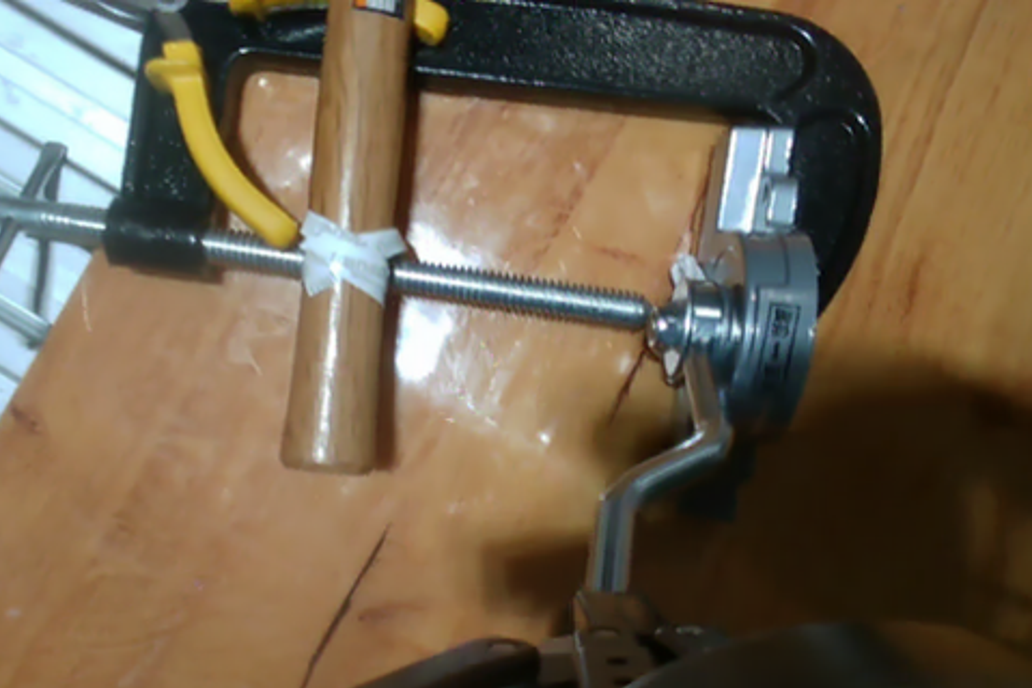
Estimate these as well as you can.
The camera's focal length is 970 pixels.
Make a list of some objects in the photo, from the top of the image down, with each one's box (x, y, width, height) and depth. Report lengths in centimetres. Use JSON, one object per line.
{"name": "wooden handle", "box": [282, 0, 132, 474], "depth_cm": 35.9}
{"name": "black C-clamp", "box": [103, 0, 778, 308], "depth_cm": 38.6}
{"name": "yellow plastic clamp", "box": [147, 41, 152, 207], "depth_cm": 36.8}

